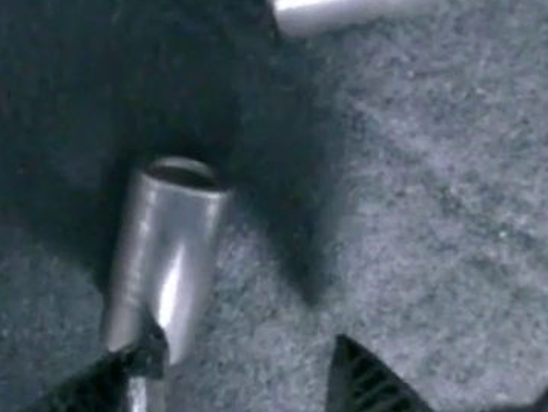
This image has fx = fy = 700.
Between the surface at (152, 97) and the grey metal sleeve at (166, 254), what's the distance?
=> 1.2 inches
Quick one: depth of the grey metal sleeve at (166, 254)?
=> 5.1 inches
Report the depth value at the surface at (412, 279).
=> 6.0 inches
Estimate how far from the lens the surface at (476, 119) is.
=> 5.6 inches
please estimate depth for the surface at (51, 228)
=> 5.7 inches
Give me the direct distance from the surface at (105, 226) to the surface at (499, 137).
=> 3.2 inches
Estimate the camera's range to the surface at (313, 314).
=> 6.0 inches
What's the camera's distance to the surface at (152, 97)?
=> 5.4 inches
